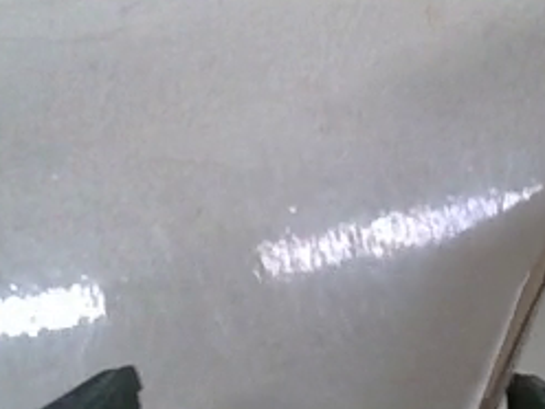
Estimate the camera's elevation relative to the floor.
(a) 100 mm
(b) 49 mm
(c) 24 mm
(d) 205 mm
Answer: d
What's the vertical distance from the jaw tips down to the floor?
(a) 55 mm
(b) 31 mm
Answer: a
